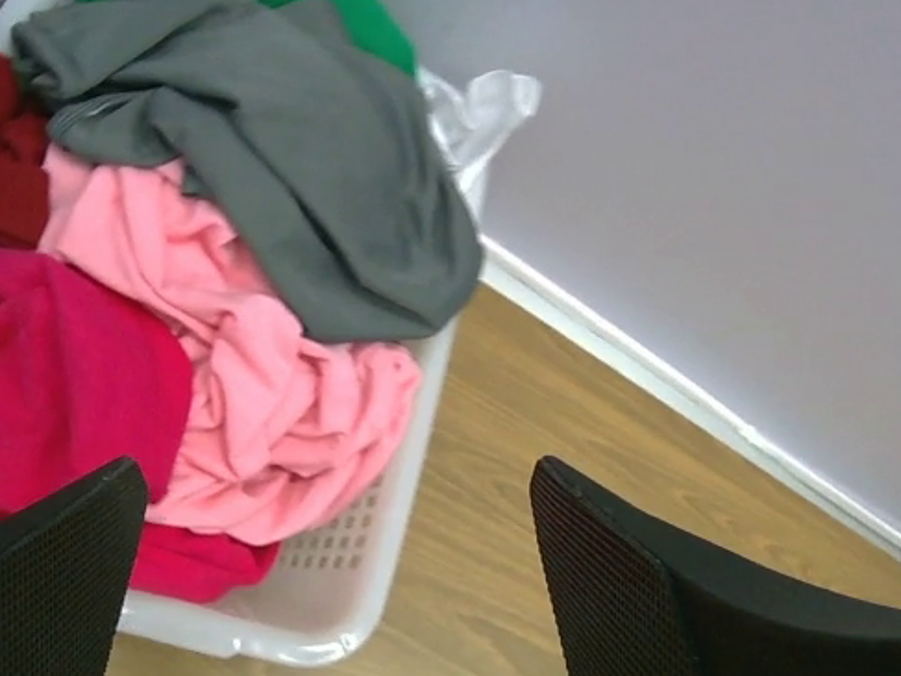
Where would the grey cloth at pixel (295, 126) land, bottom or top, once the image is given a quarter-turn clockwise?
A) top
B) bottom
A) top
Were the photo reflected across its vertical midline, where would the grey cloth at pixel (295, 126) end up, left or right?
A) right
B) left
A) right
